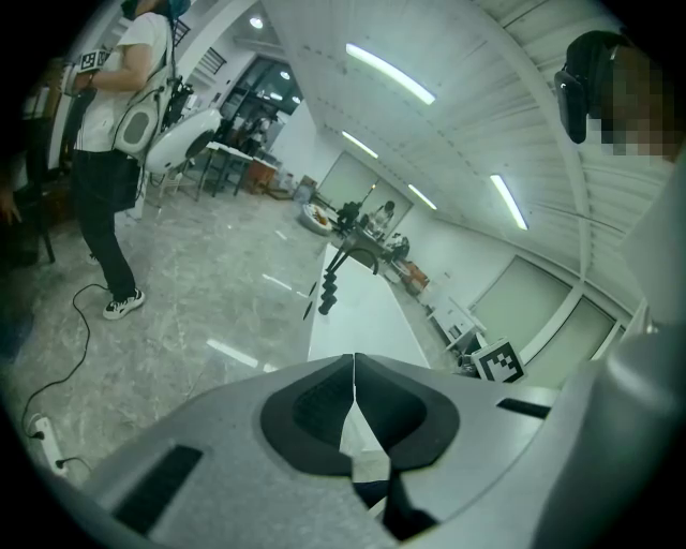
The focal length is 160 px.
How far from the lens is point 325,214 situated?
12.535 feet

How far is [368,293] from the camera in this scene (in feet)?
5.52

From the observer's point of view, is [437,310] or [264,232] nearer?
[264,232]

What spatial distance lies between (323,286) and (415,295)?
4.31 metres

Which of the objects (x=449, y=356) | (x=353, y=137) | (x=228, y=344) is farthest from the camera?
(x=353, y=137)

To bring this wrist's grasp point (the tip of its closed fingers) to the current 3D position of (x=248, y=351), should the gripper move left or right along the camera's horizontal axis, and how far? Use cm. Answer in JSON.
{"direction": "left", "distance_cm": 61.0}

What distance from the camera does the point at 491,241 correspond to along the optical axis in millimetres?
3445

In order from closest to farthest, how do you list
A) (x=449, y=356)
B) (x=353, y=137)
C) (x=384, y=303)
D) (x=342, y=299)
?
(x=384, y=303)
(x=342, y=299)
(x=449, y=356)
(x=353, y=137)

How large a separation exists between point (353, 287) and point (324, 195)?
16.064ft

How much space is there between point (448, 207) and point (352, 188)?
3.31m

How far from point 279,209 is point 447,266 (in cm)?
477.8

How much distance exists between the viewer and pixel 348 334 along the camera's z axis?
1360 millimetres

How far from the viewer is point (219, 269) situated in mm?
1152

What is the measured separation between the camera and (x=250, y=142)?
12.335 ft

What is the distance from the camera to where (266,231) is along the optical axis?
2229 millimetres

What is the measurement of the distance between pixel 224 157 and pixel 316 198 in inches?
150.09

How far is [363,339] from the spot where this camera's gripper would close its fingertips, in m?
1.34

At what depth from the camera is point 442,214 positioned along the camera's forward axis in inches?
203.96

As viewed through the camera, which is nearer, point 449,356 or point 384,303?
point 384,303

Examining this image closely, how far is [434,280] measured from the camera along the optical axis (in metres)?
4.35

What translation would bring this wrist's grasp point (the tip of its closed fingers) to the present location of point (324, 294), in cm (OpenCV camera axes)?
(-11.8, 3.1, 63.7)

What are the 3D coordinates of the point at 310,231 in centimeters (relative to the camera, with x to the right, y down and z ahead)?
(-83.2, -100.0, 347.3)

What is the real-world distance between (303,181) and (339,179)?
49.19 inches

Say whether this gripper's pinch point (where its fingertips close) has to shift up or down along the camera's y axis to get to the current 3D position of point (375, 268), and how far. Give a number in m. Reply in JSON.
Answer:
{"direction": "up", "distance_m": 0.095}

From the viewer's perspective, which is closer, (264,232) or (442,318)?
(264,232)

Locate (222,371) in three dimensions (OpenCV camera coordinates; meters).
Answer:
(-0.657, 0.499, 0.655)

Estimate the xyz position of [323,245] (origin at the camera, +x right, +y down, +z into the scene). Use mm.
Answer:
(-499, -631, 3221)
